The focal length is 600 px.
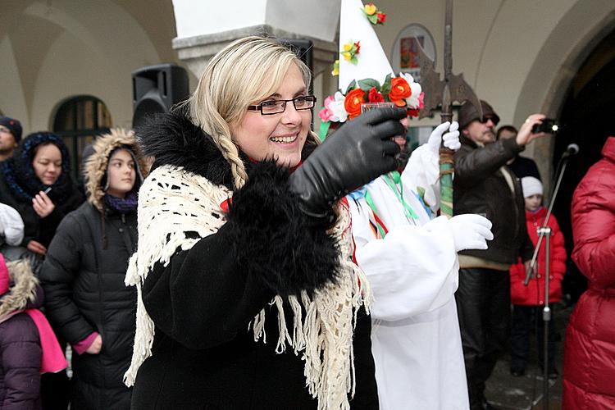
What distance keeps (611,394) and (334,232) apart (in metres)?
1.85

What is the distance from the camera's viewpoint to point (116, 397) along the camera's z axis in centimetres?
288

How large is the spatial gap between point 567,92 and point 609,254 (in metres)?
4.58

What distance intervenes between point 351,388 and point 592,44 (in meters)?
5.55

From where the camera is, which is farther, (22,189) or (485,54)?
(485,54)

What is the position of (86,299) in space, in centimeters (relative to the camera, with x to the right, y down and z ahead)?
(-109, 47, 294)

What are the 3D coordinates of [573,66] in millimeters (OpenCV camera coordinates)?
(2703, -1403, 6059)

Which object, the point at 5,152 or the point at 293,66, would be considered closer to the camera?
the point at 293,66

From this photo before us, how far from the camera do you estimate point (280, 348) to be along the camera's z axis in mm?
1351

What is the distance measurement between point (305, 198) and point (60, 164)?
3038 millimetres

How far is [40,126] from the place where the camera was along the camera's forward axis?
1067 cm

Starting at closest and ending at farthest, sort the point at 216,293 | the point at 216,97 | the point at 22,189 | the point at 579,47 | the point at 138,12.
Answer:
1. the point at 216,293
2. the point at 216,97
3. the point at 22,189
4. the point at 579,47
5. the point at 138,12

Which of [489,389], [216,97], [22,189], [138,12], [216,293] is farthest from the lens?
[138,12]

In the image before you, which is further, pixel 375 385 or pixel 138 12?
pixel 138 12

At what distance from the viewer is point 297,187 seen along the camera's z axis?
1.11m

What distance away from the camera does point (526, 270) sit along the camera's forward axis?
432cm

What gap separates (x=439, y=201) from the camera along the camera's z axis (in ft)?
10.6

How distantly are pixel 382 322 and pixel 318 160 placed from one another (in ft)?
3.65

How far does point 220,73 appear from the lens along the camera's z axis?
54.1 inches

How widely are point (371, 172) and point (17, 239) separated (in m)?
2.76

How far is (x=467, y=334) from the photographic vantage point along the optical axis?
3578 mm

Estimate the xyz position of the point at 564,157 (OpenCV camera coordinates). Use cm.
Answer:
(161, -30, 373)

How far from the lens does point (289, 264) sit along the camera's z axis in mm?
1058
